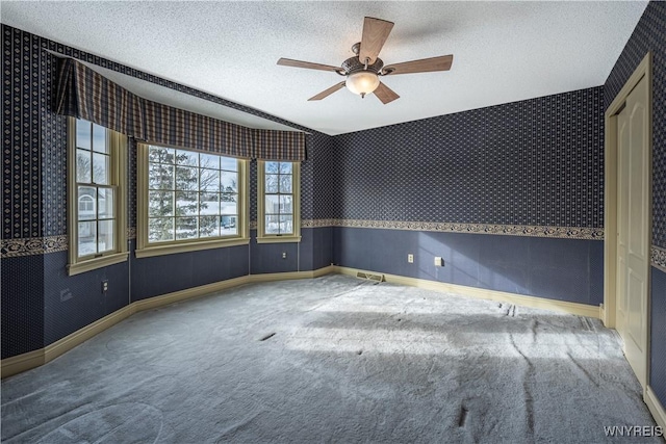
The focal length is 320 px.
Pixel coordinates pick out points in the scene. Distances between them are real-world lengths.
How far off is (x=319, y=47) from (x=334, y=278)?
3661 mm

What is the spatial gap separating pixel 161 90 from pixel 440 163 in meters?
3.62

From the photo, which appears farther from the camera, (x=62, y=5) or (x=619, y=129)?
(x=619, y=129)

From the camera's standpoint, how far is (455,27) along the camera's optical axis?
2.36 metres

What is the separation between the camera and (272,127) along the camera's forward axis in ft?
16.1

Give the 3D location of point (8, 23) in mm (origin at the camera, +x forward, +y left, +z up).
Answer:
(2326, 2328, 1428)

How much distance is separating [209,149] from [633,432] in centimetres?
474

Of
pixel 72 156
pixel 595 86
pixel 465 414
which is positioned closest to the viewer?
pixel 465 414

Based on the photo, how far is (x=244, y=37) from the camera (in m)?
2.51

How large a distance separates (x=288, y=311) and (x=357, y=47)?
2771 millimetres

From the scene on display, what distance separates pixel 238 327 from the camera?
128 inches

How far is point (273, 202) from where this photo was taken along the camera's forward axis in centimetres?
525

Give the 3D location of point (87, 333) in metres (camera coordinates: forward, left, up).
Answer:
(2.96, 2.24, -1.02)

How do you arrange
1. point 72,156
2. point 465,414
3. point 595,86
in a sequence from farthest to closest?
point 595,86
point 72,156
point 465,414

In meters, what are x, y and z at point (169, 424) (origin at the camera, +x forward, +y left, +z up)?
(1.82, 0.92, -1.14)

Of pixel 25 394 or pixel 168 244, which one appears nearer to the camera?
pixel 25 394

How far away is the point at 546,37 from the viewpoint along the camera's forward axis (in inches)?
97.8

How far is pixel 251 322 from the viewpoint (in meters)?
3.36

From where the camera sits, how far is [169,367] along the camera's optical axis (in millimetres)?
2447

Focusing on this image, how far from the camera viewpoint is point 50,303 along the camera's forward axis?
2.61m

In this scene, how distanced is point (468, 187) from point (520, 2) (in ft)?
8.51

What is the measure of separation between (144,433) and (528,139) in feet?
14.9

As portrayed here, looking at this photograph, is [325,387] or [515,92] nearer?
[325,387]
